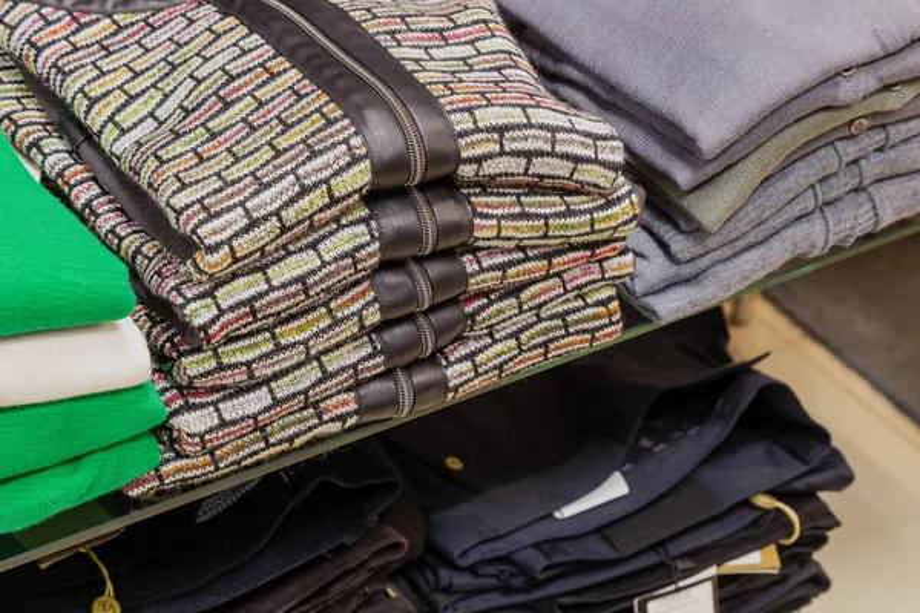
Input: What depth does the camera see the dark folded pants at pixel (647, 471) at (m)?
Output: 1.37 metres
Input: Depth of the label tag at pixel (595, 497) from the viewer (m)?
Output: 1.34 metres
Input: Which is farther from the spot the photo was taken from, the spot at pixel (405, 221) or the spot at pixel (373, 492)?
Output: The spot at pixel (373, 492)
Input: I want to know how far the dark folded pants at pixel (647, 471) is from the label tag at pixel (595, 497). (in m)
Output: 0.05 metres
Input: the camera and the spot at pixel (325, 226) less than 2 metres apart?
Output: Yes
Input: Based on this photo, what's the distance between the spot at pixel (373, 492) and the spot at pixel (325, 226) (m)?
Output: 0.29 metres
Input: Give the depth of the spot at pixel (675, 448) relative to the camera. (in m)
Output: 1.39 metres
